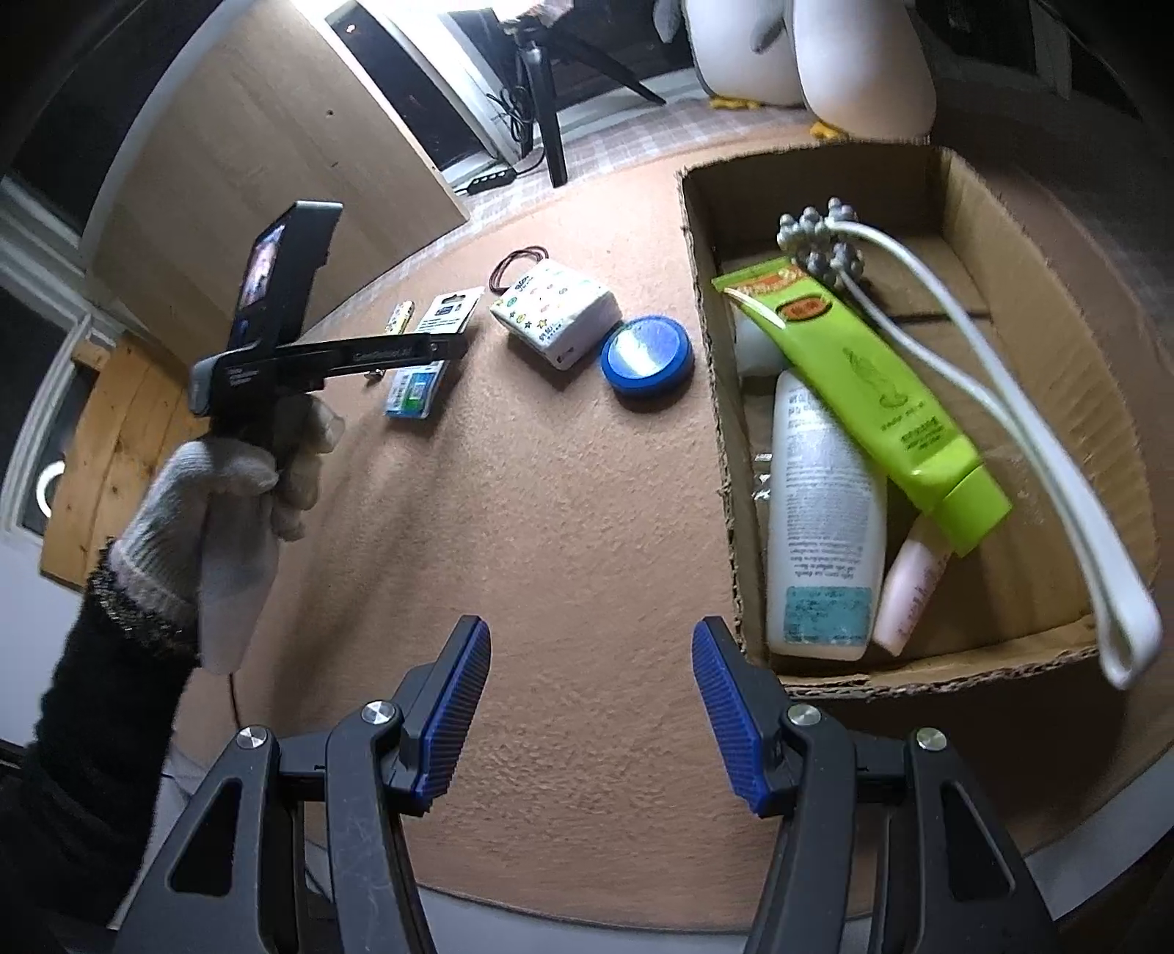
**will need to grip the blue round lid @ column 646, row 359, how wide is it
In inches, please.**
Approximately 1.9 inches.

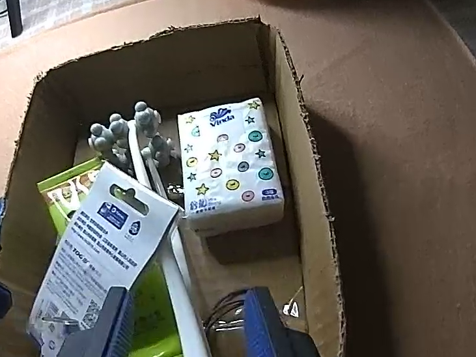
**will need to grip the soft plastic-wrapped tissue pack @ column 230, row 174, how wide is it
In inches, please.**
Approximately 2.0 inches.

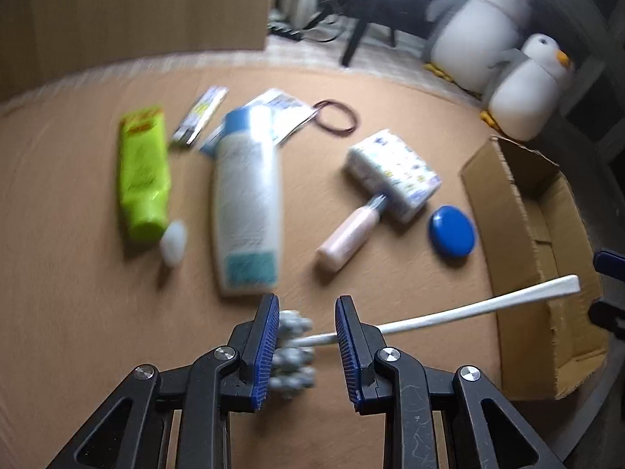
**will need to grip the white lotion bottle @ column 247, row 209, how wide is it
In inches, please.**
Approximately 1.8 inches.

